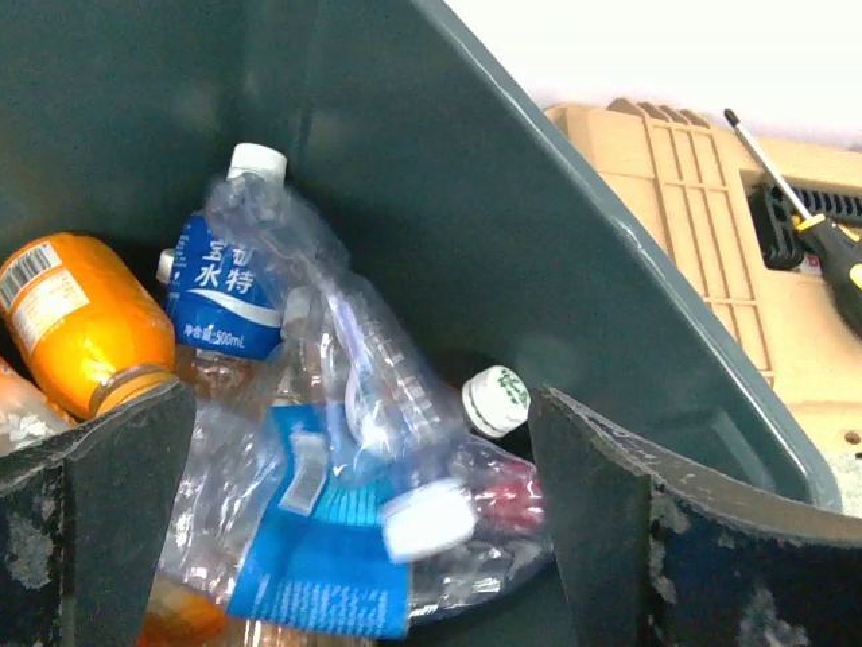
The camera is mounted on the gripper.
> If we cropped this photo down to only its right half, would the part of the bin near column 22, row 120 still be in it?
no
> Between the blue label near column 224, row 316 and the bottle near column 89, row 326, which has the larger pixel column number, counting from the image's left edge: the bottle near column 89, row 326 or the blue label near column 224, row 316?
the blue label
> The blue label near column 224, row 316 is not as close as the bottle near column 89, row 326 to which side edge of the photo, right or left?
left
